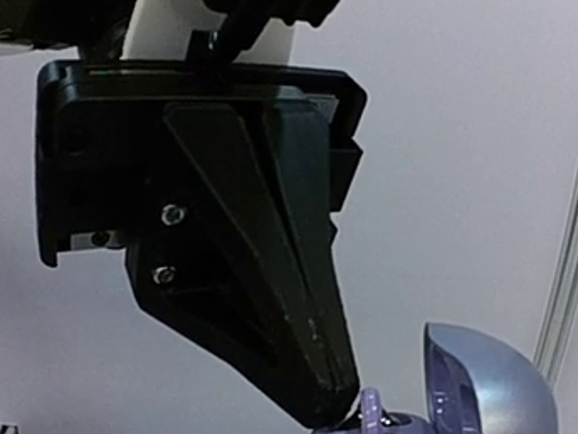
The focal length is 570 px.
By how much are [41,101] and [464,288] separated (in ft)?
2.155

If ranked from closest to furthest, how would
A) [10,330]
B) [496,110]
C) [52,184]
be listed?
[52,184]
[10,330]
[496,110]

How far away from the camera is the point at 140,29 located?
150 millimetres

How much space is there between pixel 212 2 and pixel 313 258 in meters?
0.064

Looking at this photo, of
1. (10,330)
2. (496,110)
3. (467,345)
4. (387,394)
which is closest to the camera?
(467,345)

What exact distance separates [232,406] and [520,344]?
40.7cm

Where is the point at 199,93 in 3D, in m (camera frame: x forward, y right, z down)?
(0.145, -0.023, -0.032)

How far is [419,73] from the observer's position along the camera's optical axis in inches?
25.51

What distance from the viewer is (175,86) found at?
14.4 centimetres

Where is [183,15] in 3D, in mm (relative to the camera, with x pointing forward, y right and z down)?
(148, -29, -54)

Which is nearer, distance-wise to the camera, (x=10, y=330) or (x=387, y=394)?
(x=10, y=330)

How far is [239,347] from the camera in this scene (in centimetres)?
13.6

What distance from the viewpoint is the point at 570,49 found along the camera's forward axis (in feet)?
2.197

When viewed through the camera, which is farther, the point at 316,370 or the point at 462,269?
the point at 462,269

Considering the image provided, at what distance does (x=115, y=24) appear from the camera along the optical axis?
22.3 cm

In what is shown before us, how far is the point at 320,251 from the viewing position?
0.132m

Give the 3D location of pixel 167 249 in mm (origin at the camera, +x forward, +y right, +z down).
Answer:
(151, -32, 8)

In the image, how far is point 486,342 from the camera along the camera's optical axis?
102 mm

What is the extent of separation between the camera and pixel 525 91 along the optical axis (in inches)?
26.50

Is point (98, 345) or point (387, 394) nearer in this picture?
point (98, 345)

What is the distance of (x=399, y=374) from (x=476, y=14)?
0.470m

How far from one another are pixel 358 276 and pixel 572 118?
14.00 inches
